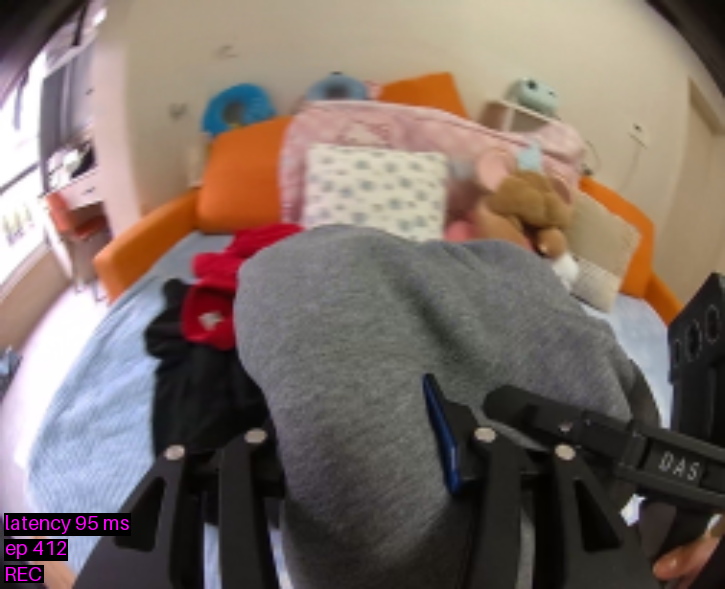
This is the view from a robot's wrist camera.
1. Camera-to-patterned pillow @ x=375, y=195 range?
roughly 65.3 centimetres
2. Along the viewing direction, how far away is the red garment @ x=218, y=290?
roughly 46.4 centimetres
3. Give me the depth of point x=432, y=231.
roughly 70.3 centimetres
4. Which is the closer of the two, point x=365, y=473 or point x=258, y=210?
point x=365, y=473
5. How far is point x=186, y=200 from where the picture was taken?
roughly 80.5 centimetres
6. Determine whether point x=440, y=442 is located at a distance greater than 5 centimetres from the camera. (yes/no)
yes
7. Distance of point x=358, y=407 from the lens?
roughly 8.4 centimetres
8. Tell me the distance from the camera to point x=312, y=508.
roughly 6.3 centimetres
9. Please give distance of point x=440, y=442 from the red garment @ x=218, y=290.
roughly 49.3 centimetres
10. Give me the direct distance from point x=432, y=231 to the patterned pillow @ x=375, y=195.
roughly 17.6 centimetres
